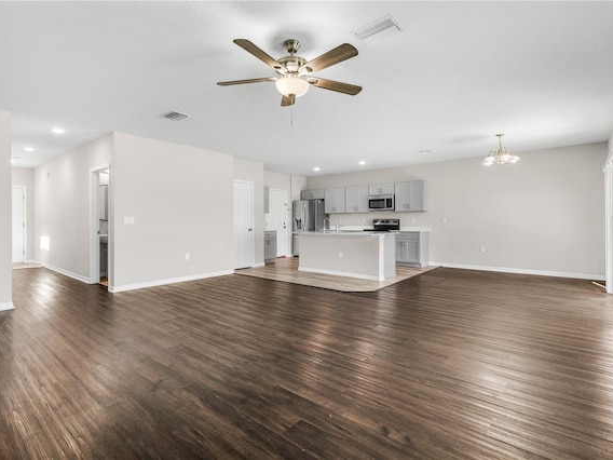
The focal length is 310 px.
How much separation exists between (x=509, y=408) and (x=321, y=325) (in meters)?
1.89

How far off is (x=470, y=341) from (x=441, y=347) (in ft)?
1.15

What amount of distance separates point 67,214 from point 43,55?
15.5 ft

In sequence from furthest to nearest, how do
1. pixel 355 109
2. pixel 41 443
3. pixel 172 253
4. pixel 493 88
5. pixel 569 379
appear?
pixel 172 253 → pixel 355 109 → pixel 493 88 → pixel 569 379 → pixel 41 443

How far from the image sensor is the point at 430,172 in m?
8.01

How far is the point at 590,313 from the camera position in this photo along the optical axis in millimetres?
3853

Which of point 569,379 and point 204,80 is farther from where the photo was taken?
point 204,80

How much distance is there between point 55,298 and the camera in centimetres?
467

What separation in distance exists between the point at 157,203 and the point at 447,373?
5220 millimetres

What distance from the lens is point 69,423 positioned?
1.78 metres

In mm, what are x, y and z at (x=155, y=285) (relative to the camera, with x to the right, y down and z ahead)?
(-2709, 1000, 5569)

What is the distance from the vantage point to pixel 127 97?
3693mm

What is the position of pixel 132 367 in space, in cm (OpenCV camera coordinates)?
(-139, 110, 247)

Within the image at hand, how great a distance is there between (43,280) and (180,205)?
10.2ft

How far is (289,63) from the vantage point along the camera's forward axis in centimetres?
256

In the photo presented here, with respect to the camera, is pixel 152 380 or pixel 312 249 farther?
pixel 312 249

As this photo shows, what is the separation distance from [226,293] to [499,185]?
6.35 metres

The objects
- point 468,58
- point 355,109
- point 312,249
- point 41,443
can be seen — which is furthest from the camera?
point 312,249

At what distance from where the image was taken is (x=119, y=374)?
2.36m

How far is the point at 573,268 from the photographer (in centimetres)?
624

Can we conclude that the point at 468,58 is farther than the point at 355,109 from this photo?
No

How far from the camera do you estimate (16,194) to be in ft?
26.7

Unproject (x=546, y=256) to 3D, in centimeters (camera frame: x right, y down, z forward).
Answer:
(504, 56, 651)
